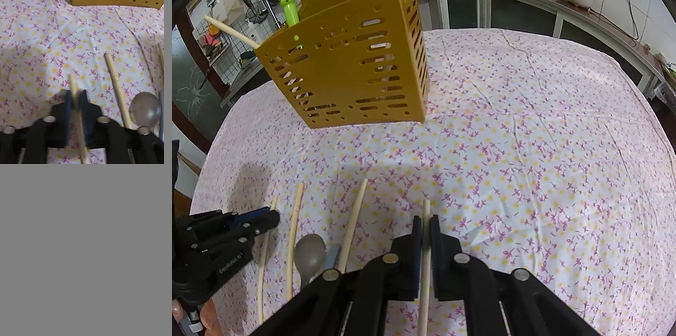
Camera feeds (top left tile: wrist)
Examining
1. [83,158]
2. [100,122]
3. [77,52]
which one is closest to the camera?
[100,122]

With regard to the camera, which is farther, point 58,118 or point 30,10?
point 30,10

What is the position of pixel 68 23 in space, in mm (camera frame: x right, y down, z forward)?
(-15, -69, 143)

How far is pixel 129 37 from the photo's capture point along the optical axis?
147 millimetres

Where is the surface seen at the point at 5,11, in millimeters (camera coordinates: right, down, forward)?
(-105, -94, 138)

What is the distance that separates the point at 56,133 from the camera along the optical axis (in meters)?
0.07

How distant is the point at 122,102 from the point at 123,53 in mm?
55

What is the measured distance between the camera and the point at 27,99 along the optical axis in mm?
123

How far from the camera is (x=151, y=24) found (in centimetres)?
15.6

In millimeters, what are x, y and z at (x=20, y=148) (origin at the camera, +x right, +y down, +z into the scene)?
(-37, 43, 68)

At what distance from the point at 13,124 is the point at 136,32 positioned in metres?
0.18

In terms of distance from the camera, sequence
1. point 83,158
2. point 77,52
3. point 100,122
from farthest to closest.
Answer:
point 77,52
point 83,158
point 100,122

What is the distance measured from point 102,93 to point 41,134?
0.08 metres

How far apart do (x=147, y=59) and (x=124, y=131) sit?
104 mm

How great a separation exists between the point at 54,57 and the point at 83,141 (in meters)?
0.09

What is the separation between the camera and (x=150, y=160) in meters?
0.05

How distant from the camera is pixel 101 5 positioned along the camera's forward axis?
6.17 inches

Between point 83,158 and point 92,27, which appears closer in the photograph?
point 83,158

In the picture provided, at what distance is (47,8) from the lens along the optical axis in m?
0.14

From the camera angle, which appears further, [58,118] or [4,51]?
[4,51]

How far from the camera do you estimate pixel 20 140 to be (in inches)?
2.69

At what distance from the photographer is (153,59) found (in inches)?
5.65
